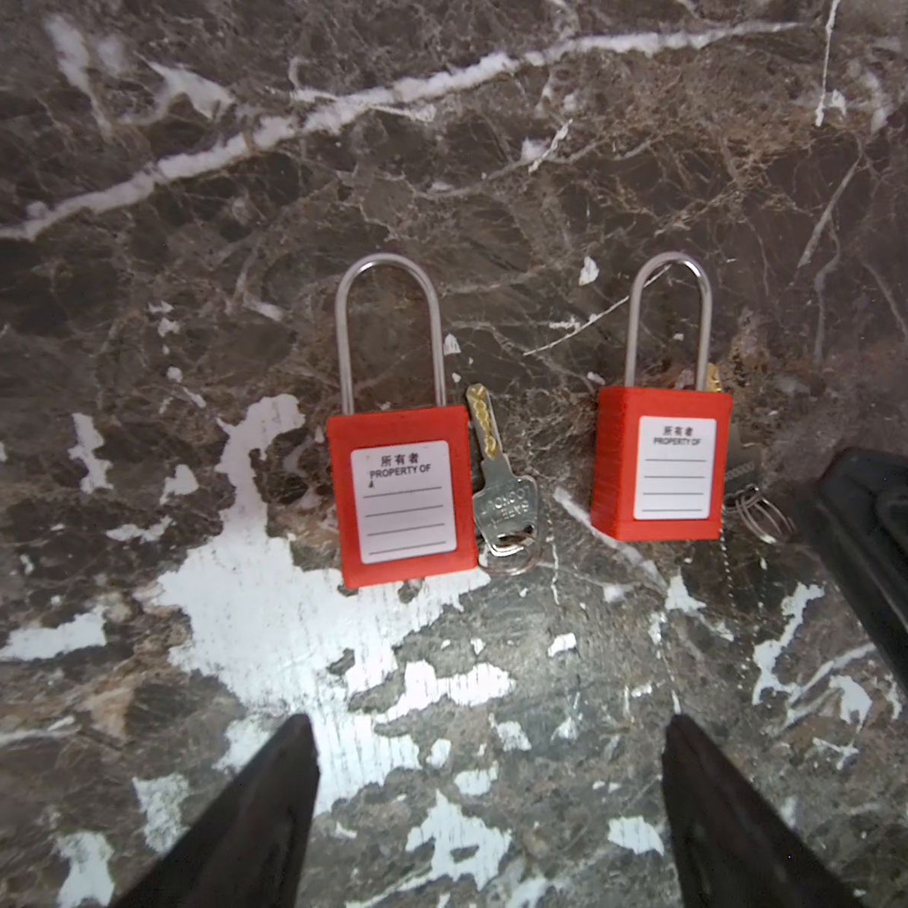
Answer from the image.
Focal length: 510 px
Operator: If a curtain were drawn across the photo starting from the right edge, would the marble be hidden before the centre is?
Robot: no
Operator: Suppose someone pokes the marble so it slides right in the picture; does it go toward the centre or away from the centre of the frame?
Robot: toward the centre
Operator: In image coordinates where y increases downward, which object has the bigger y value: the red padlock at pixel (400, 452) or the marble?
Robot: the red padlock
